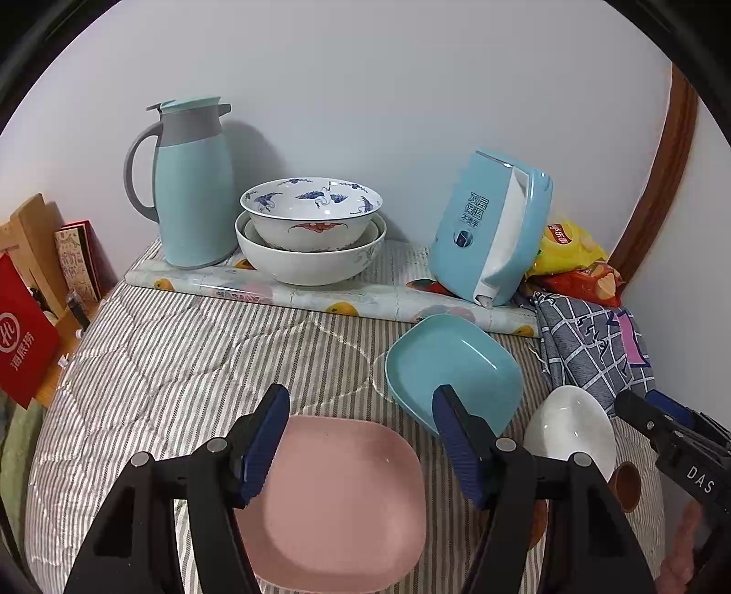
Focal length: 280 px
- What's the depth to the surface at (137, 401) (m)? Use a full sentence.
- The depth at the surface at (137, 401) is 0.213m.
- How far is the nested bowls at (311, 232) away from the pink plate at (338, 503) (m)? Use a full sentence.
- A straight line from the nested bowls at (311, 232) to the pink plate at (338, 503) would be 0.251m long.
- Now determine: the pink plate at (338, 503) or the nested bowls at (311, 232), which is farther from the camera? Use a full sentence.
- Comparing the pink plate at (338, 503) with the nested bowls at (311, 232), the object at greater depth is the nested bowls.
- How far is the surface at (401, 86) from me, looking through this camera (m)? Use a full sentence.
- The image puts the surface at (401, 86) at a depth of 0.292m.
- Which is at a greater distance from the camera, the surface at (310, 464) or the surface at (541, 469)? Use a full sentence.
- Between the surface at (310, 464) and the surface at (541, 469), the greater distance from the camera belongs to the surface at (310, 464).
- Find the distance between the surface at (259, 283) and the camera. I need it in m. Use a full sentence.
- The camera sees the surface at (259, 283) at a depth of 0.320m.
